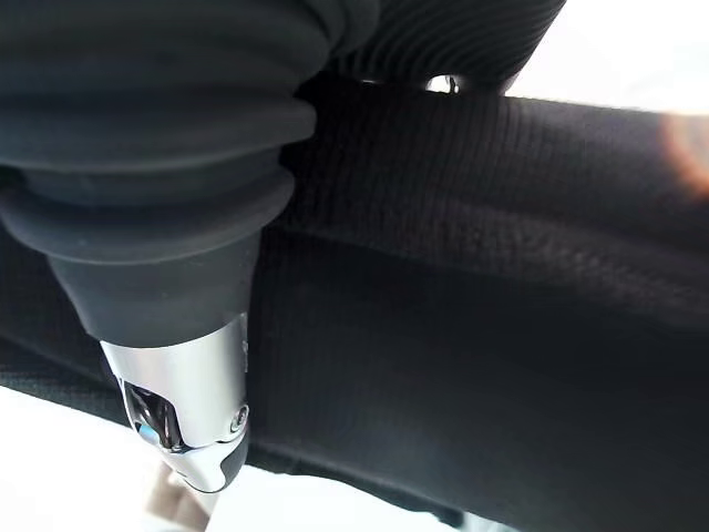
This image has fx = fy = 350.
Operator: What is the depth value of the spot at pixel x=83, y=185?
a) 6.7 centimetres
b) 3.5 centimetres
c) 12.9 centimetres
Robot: a
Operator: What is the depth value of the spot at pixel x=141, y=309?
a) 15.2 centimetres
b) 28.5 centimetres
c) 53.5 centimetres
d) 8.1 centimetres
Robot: d
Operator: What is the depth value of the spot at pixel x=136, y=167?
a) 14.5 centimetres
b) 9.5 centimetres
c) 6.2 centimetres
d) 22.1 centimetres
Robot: c
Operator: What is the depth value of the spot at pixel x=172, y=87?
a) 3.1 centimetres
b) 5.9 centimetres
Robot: b
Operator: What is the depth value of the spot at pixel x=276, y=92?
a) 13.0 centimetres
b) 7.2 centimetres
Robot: b
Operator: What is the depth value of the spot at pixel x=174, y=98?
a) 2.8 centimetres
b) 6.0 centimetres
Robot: b
